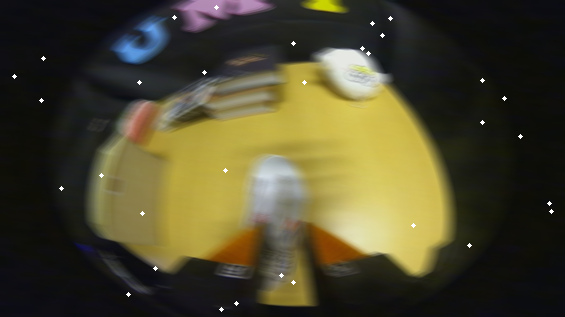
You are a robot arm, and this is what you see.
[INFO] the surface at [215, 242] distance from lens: 23.8 cm
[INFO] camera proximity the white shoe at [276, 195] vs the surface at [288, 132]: the white shoe at [276, 195]
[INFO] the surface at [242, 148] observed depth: 33.2 cm
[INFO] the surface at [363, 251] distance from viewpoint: 18.0 cm
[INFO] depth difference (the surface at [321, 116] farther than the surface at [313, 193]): 8.2 cm
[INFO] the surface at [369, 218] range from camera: 20.6 cm
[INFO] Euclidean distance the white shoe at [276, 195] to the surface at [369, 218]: 15.6 cm
